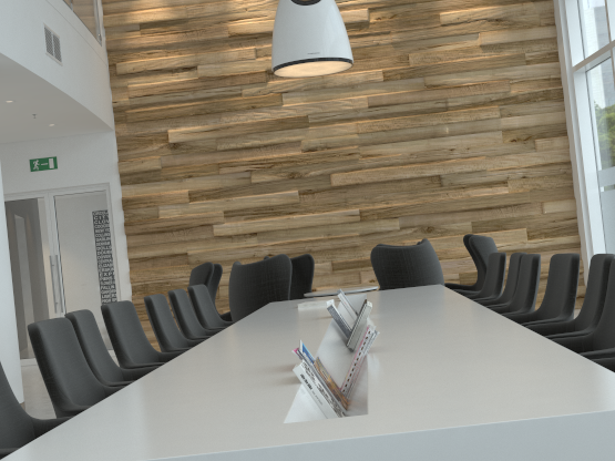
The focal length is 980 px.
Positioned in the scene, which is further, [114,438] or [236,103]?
[236,103]

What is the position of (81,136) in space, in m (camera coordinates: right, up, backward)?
(-3.11, 1.29, -13.74)

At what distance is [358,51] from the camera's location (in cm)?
1338

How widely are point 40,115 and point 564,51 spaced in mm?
6726

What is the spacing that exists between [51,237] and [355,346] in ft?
30.4

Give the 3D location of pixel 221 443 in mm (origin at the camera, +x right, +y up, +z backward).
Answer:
(-189, -468, -2174)

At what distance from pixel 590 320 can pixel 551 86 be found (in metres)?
8.77

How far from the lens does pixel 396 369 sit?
10.2ft

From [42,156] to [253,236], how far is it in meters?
3.13

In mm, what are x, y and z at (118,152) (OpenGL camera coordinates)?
(-2601, 1076, -13682)

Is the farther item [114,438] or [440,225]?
[440,225]

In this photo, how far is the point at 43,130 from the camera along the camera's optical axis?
13.0 meters

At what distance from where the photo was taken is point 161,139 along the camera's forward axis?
13.6 meters

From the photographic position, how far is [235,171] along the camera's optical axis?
13.5 meters

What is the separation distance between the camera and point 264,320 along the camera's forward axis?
6.24 meters

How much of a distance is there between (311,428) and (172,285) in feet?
37.8

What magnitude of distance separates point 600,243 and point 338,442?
37.1 feet

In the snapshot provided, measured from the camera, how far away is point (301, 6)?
10.2 m

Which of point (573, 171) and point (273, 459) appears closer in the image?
point (273, 459)

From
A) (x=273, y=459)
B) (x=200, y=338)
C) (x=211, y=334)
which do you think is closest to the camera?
(x=273, y=459)

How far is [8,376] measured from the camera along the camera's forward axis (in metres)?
8.60

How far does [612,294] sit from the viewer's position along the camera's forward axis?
14.1 ft

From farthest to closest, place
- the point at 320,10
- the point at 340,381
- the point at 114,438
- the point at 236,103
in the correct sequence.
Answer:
1. the point at 236,103
2. the point at 320,10
3. the point at 340,381
4. the point at 114,438
